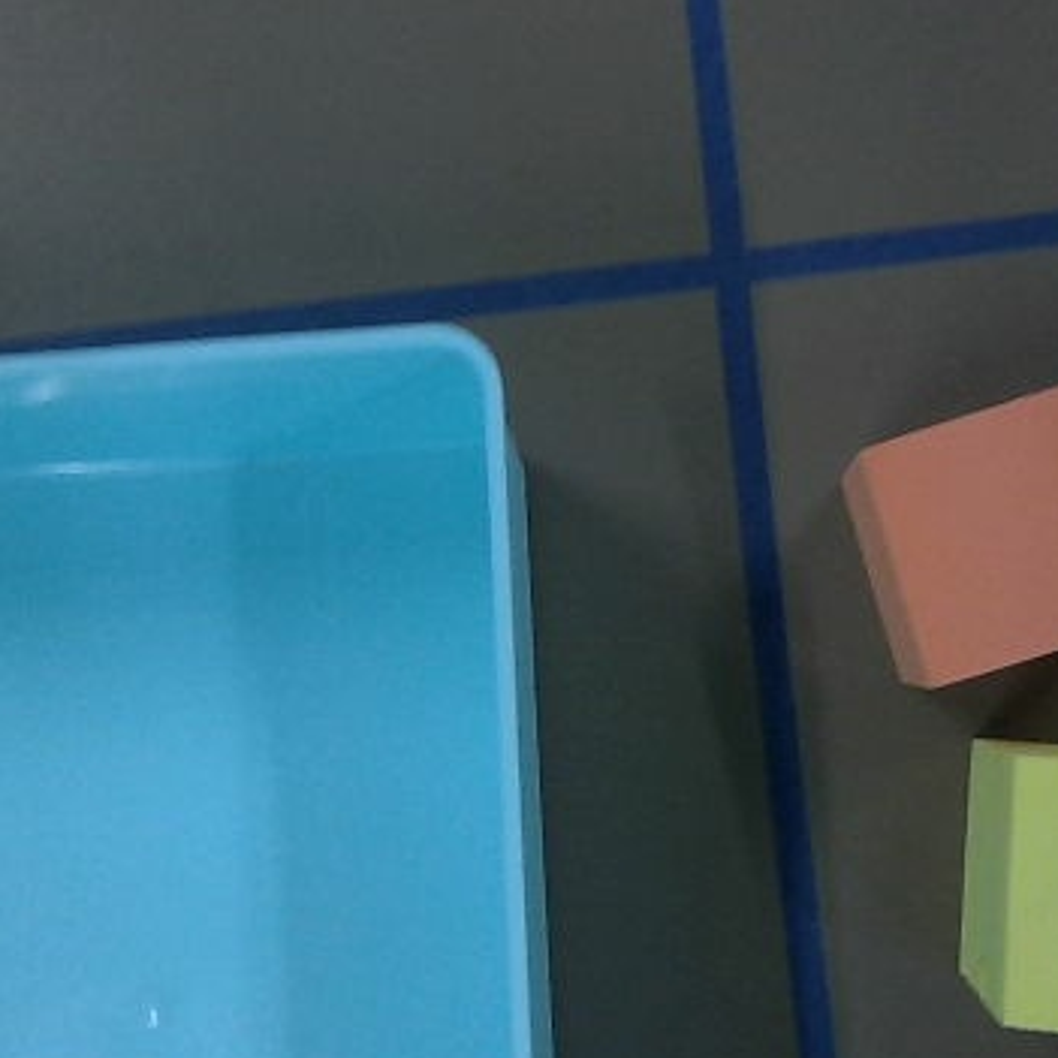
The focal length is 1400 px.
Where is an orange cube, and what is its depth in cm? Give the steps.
Position in the image: (1005, 529)
Edge pixels: (968, 417), (1042, 653)
Span in the image = sqrt((1042 - 968)**2 + (653 - 417)**2) = 247 px
True span ~ 6.0 cm
Distance = focal length * true span / span in the image = 1400 * 6.0 / 247 = 34.0 cm
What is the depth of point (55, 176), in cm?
41.5
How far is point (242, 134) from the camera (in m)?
0.41
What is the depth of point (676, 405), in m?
0.41
